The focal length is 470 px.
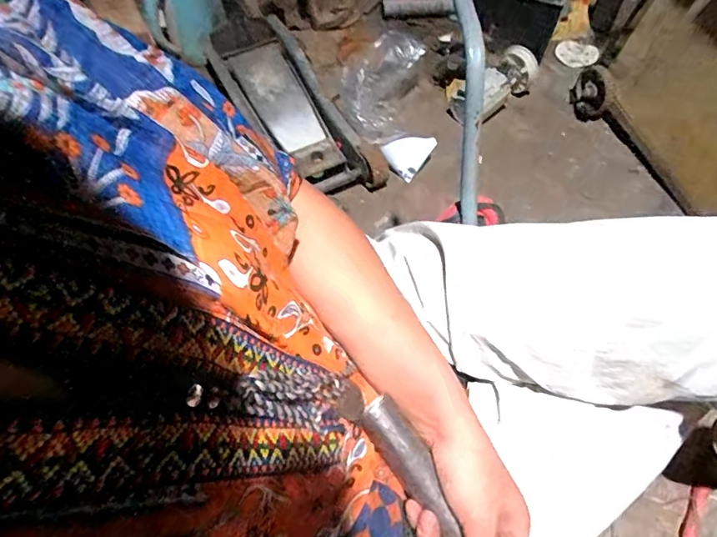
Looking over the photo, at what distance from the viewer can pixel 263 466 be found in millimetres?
239

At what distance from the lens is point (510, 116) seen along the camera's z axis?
1.210 metres

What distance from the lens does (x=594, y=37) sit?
4.526 ft

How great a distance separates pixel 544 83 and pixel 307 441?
1.342 m

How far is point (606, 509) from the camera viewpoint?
16.16 inches

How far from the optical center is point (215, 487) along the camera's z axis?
20.2 cm

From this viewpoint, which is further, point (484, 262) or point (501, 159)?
point (501, 159)

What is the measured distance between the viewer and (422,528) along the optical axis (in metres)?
0.325

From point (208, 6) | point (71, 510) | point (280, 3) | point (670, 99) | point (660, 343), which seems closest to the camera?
point (71, 510)

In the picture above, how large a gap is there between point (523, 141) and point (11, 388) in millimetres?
1240

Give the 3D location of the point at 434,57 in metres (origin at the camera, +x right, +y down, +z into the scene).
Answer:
(0.216, -0.599, 1.334)

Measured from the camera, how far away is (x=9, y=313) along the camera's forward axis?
0.528 feet

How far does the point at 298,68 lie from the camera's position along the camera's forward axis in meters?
1.128

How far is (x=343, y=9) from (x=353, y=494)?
1.380 metres

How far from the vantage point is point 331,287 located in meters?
0.373

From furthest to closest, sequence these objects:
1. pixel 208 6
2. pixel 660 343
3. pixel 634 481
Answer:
1. pixel 208 6
2. pixel 634 481
3. pixel 660 343

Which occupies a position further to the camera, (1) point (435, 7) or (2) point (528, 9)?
(1) point (435, 7)

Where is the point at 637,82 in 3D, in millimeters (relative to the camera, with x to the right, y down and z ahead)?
(653, -435, 1103)

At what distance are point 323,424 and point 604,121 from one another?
4.029ft

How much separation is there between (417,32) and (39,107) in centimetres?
135.6

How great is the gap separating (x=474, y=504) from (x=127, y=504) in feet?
0.725

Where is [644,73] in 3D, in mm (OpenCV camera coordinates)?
(652, -445, 1076)

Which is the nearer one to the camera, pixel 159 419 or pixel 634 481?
pixel 159 419
